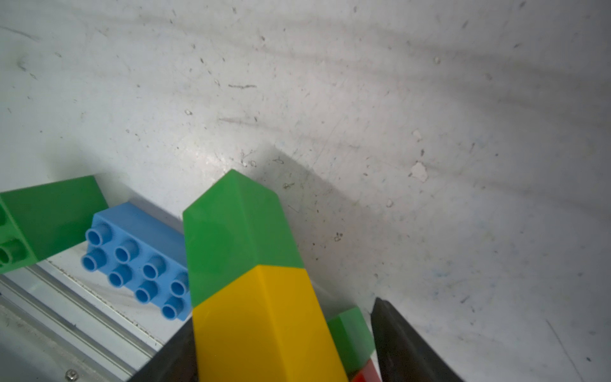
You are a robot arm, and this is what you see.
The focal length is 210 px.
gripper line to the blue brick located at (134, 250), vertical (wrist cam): 0.016 meters up
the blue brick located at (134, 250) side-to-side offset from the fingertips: 0.082 meters left
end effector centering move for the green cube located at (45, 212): 0.120 meters left; 0.034 meters up
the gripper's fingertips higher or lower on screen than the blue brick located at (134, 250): lower
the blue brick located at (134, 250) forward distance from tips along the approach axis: 0.020 meters
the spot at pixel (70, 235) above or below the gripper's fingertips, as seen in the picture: above
